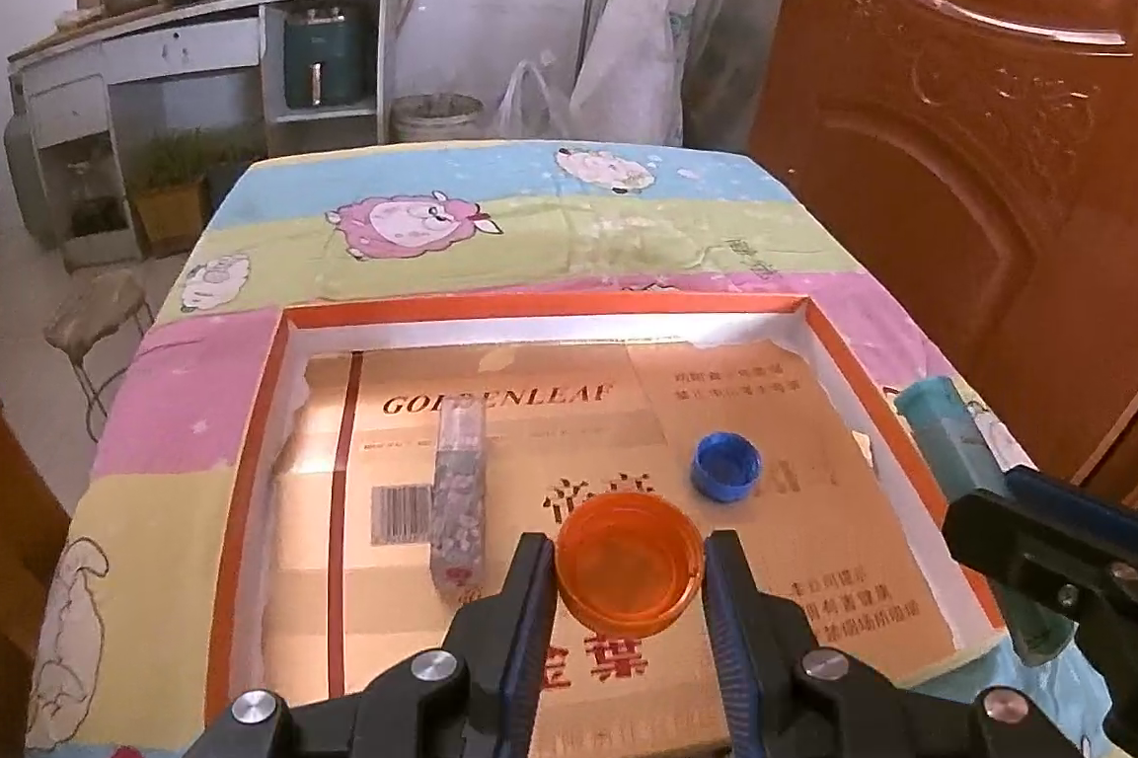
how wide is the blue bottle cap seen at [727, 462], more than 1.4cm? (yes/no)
Yes
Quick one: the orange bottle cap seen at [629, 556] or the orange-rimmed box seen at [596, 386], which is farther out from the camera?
As for the orange-rimmed box seen at [596, 386] and the orange bottle cap seen at [629, 556], the farther away is the orange-rimmed box.
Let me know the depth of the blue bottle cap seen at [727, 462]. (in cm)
Looking through the camera, the blue bottle cap seen at [727, 462] is about 26.9cm away.
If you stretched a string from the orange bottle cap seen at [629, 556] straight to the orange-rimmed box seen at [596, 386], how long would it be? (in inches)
The Euclidean distance from the orange bottle cap seen at [629, 556] to the orange-rimmed box seen at [596, 386] measures 7.6in.
